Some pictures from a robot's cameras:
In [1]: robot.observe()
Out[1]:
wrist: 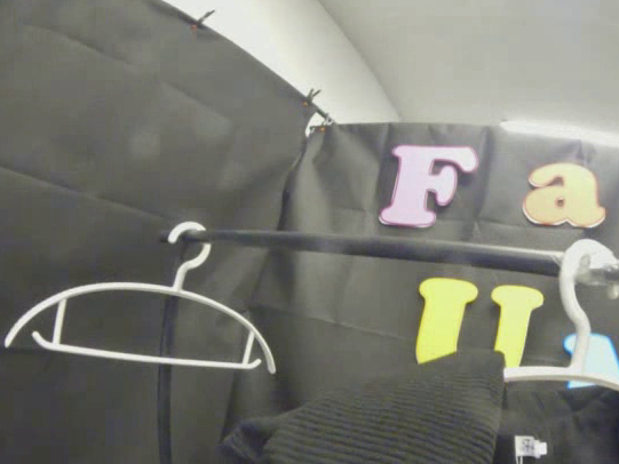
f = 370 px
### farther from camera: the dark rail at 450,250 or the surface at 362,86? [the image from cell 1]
surface at 362,86

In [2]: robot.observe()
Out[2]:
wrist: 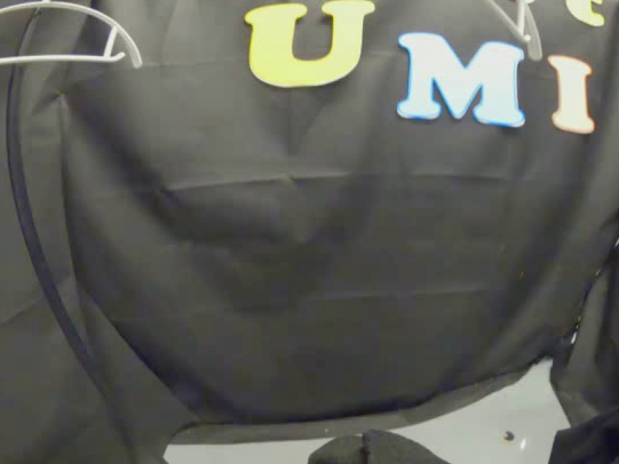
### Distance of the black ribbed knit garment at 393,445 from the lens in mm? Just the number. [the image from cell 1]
87

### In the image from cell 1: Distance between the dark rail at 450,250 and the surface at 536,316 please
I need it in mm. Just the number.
627

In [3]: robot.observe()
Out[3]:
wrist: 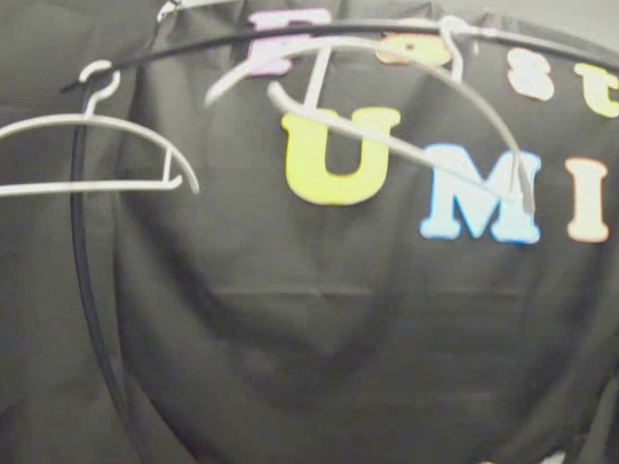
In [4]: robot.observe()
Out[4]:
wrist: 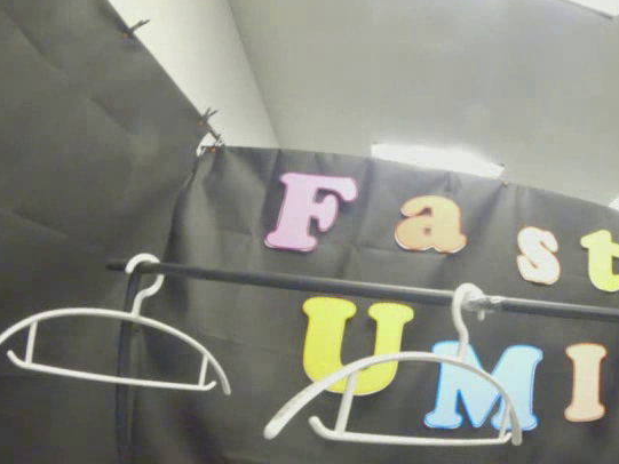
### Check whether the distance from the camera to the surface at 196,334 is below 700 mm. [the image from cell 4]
no

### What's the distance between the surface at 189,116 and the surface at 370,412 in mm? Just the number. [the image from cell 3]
589

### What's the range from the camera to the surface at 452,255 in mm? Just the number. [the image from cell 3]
464

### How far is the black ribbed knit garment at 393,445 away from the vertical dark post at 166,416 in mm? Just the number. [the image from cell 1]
459

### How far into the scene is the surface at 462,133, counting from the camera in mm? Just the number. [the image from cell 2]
360

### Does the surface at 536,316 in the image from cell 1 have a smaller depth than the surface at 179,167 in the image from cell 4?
yes

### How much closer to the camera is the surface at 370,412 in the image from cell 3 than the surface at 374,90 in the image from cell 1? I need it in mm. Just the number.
1668

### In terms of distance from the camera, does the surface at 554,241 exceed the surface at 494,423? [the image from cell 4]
yes

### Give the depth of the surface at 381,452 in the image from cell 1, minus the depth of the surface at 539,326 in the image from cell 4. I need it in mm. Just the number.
-825

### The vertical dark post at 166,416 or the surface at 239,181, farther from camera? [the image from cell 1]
surface at 239,181

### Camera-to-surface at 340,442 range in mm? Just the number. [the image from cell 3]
516

